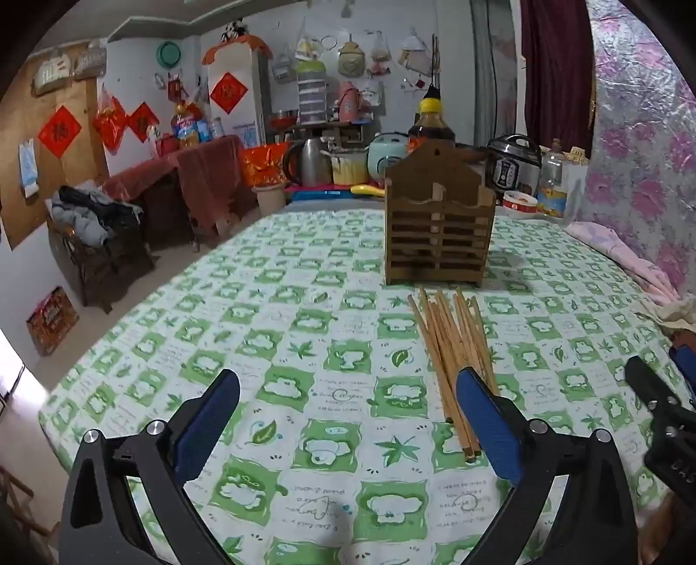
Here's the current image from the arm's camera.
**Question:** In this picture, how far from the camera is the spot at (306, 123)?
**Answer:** 72.2 inches.

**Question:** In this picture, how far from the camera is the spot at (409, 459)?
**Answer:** 6.1 inches.

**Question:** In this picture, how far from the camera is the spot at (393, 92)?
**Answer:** 72.9 inches.

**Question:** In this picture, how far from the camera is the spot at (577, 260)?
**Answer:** 16.6 inches.

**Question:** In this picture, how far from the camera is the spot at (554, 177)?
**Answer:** 24.6 inches.

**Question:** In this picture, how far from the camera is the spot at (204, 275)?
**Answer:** 15.6 inches.

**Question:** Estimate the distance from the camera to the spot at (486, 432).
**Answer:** 3.1 inches.

